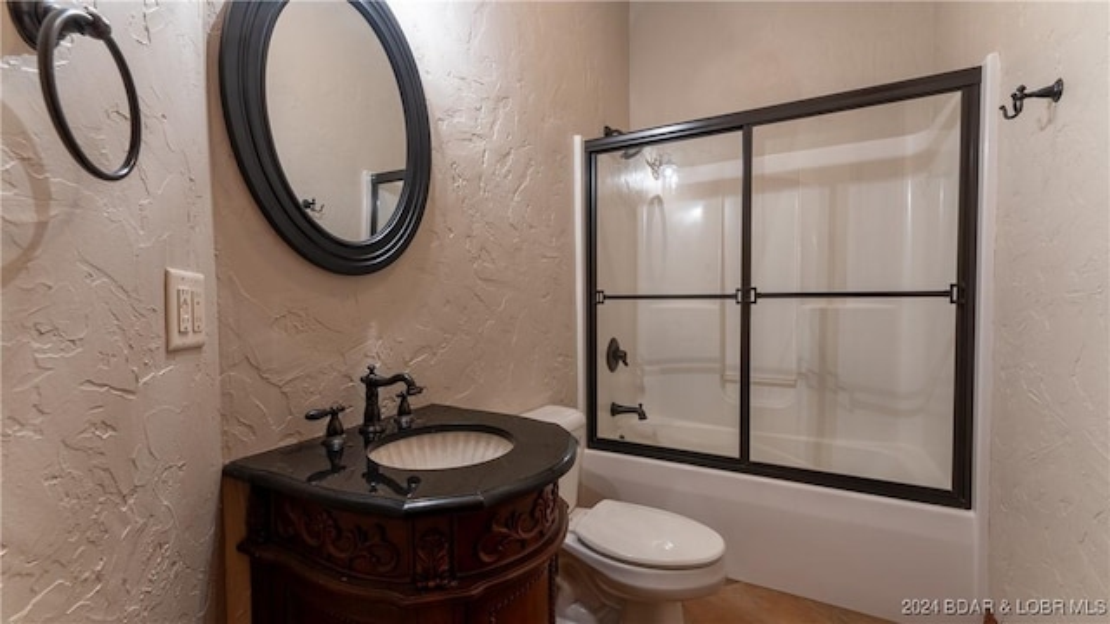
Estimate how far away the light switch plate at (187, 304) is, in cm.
80.8
